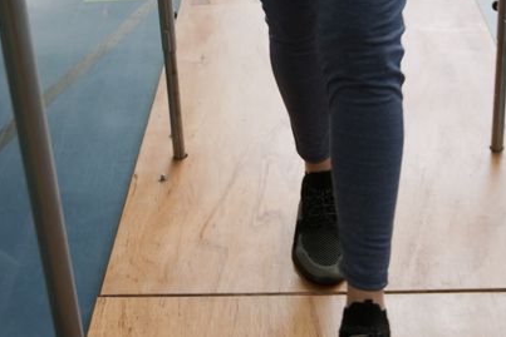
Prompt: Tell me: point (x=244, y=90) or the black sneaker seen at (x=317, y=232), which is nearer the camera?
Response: The black sneaker seen at (x=317, y=232).

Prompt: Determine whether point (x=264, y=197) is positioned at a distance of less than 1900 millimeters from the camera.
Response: No.

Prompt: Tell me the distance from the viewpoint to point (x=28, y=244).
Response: 258.9 centimeters.

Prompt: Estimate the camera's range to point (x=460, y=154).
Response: 273.8 centimeters.

